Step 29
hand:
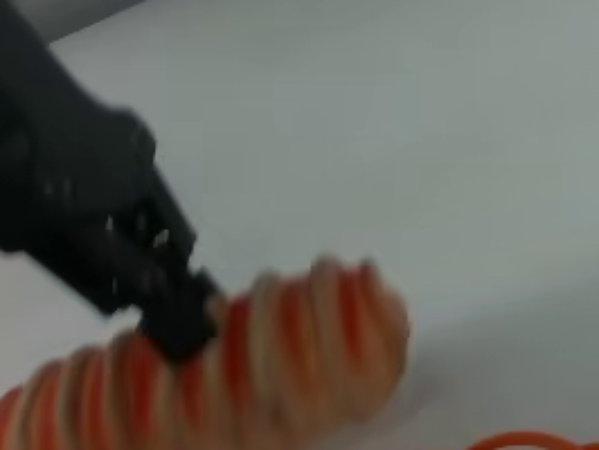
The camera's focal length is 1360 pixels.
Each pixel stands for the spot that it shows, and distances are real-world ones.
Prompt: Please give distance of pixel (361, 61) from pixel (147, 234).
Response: ~35.4 cm

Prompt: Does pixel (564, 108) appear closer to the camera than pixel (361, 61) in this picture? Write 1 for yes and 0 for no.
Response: 1

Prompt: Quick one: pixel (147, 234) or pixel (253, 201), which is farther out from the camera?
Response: Pixel (253, 201)

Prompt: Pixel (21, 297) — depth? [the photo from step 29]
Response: ~64.9 cm

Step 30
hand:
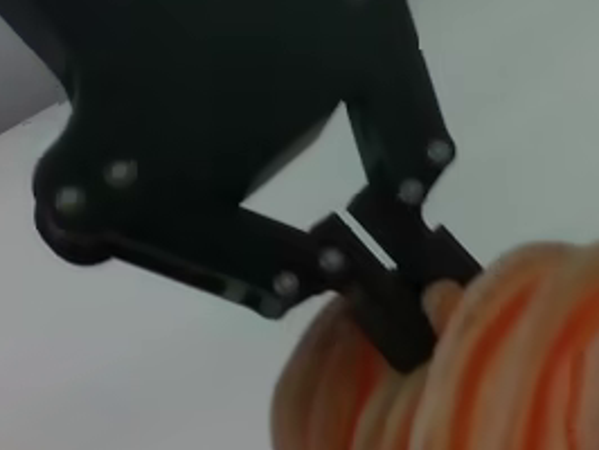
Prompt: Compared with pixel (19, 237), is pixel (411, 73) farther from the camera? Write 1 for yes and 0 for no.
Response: 0

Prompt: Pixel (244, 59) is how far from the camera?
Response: ~23.7 cm

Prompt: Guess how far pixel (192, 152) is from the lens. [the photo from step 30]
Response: ~23.5 cm

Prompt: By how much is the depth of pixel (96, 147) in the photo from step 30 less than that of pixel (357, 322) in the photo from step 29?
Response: 21.8 cm

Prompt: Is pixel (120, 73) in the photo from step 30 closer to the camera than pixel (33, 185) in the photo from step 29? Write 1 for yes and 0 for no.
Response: 1

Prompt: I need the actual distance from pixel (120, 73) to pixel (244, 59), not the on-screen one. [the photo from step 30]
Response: ~2.1 cm

